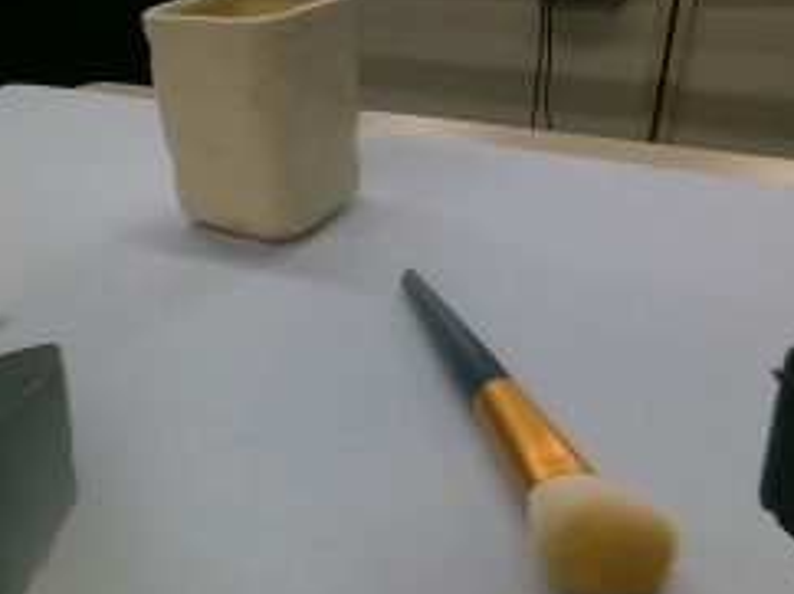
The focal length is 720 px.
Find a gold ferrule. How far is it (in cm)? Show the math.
Location: (536, 454)
Opposite edges: (500, 459), (545, 420)
Span in the image = √((545 − 500)² + (459 − 420)²) = 60 px
Real span ≈ 1.8 cm
Distance = focal length × real span ÷ span in the image = 720 × 1.8 ÷ 60 = 21.6 cm
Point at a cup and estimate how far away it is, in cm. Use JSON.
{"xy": [250, 44], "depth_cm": 30.3}
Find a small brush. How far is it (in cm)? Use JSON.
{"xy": [605, 536], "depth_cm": 17.4}
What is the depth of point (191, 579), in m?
0.194
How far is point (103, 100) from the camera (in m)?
0.619
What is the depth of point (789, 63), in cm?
127.7
